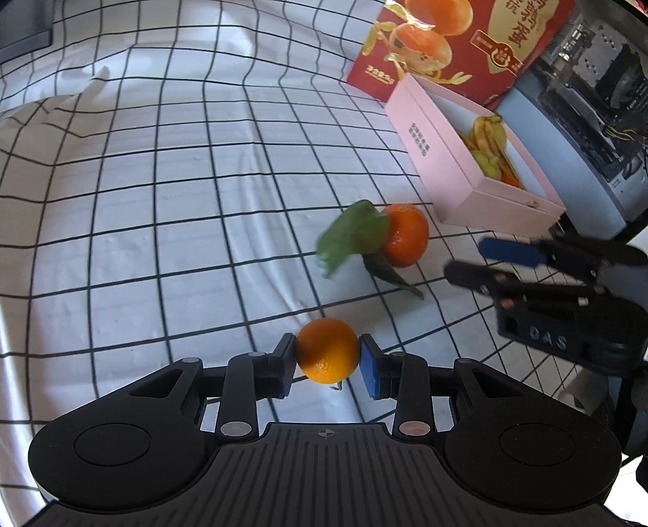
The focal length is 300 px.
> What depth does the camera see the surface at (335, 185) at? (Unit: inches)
9.9 inches.
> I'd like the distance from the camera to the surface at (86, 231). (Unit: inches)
6.1 inches.
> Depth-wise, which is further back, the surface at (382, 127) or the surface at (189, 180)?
The surface at (382, 127).
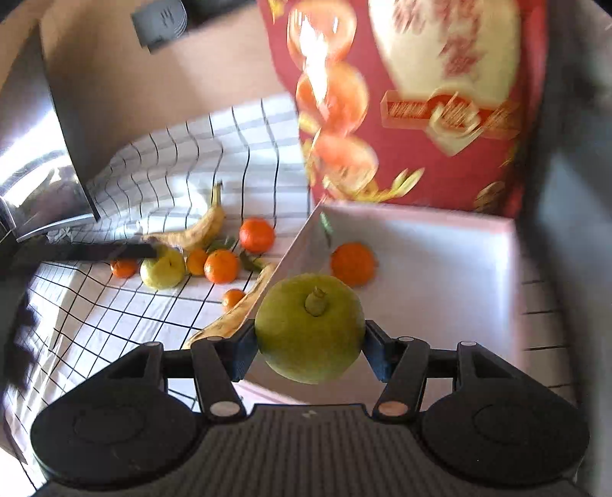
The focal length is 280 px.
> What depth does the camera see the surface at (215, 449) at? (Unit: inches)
1.7 inches.
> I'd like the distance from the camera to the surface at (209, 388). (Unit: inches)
2.4 inches.
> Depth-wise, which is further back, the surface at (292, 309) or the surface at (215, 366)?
The surface at (292, 309).
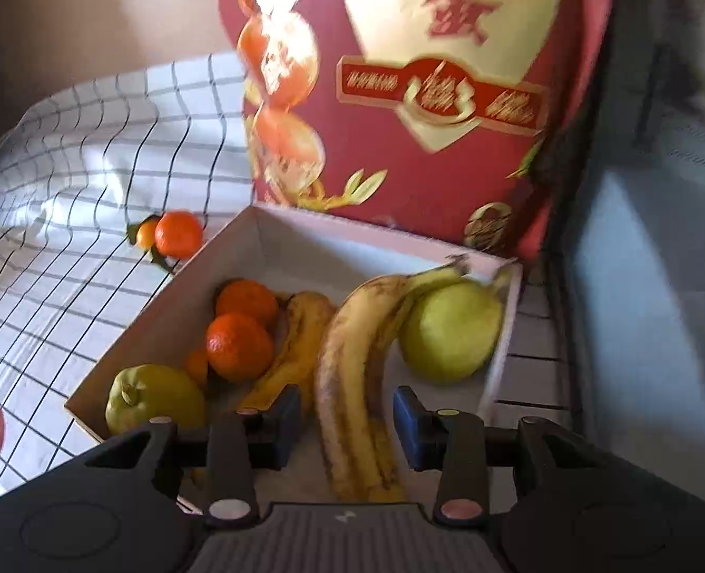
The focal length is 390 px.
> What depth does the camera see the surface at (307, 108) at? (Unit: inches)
9.3 inches.
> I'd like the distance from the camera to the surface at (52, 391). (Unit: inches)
9.5 inches.
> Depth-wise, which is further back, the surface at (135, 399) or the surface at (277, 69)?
The surface at (277, 69).
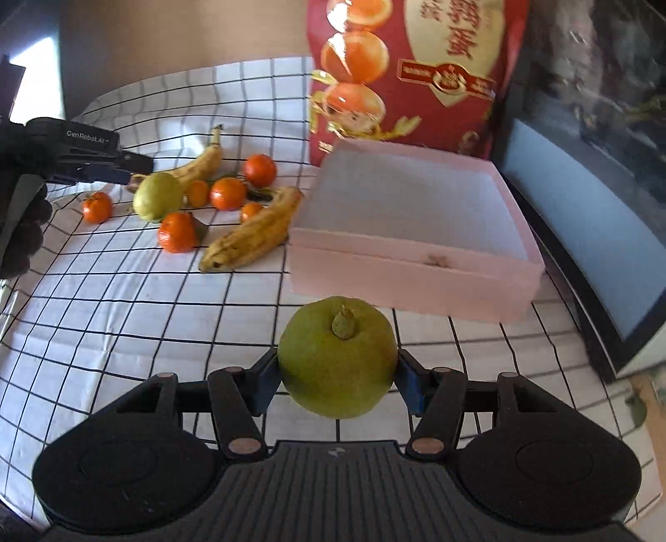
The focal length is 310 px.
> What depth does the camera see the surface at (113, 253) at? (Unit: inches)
11.7 inches.
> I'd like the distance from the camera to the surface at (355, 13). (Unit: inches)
10.2 inches.
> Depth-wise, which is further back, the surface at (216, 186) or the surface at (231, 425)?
The surface at (216, 186).
